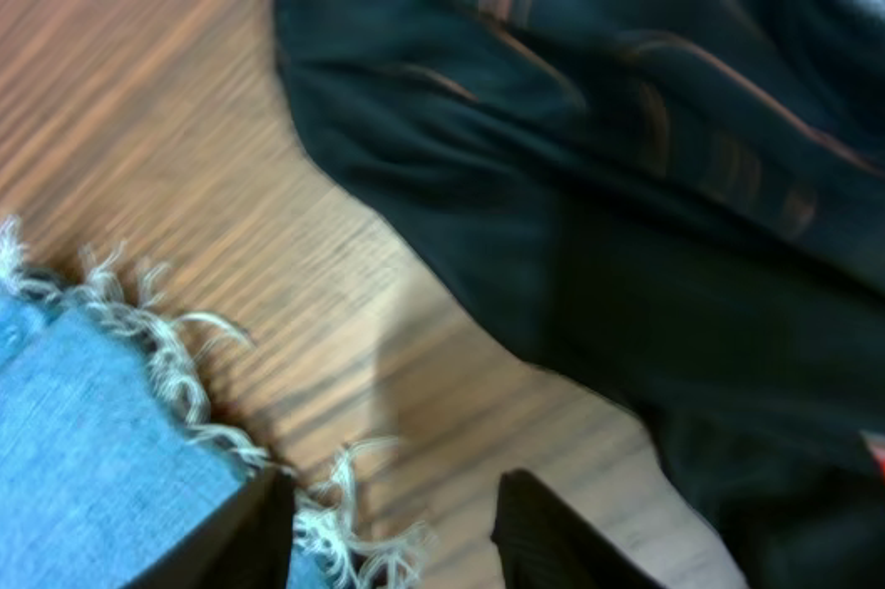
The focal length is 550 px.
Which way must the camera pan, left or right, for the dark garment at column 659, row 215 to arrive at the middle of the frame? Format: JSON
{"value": "right"}
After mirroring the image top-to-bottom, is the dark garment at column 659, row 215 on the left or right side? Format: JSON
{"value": "right"}
